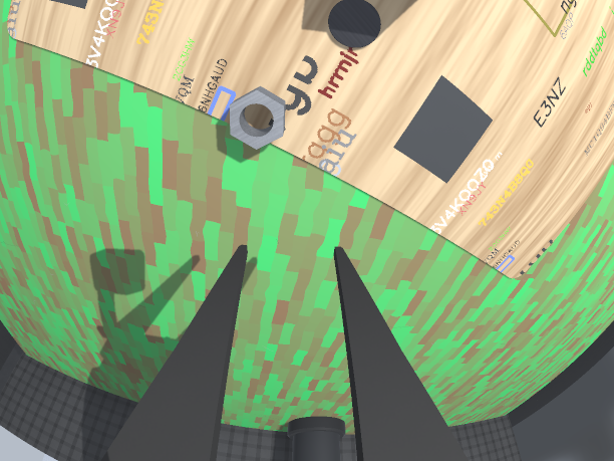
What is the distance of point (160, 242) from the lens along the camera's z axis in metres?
0.19

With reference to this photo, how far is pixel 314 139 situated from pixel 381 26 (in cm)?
6.8

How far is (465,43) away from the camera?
119 mm

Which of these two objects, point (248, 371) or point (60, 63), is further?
point (248, 371)

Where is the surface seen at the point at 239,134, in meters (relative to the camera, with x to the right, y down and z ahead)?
(-0.032, -0.046, 0.135)

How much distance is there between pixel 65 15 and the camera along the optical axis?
9.8 centimetres

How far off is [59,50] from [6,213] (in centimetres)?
17.6

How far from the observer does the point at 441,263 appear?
0.674ft

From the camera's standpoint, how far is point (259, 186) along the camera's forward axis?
169mm

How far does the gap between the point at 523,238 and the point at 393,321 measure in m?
0.13

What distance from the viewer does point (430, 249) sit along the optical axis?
19.7 centimetres

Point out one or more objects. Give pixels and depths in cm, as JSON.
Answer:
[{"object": "coin", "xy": [354, 22], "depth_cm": 11.5}, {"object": "nut", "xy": [253, 133], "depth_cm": 14.0}]

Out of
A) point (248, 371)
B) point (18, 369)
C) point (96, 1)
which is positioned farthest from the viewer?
point (18, 369)

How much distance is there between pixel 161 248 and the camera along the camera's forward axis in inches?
7.71

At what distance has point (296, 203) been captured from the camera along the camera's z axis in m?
0.17

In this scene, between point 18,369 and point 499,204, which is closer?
point 499,204

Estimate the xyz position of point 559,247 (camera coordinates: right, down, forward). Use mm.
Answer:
(227, 18, 201)

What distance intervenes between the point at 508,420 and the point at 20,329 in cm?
98.2
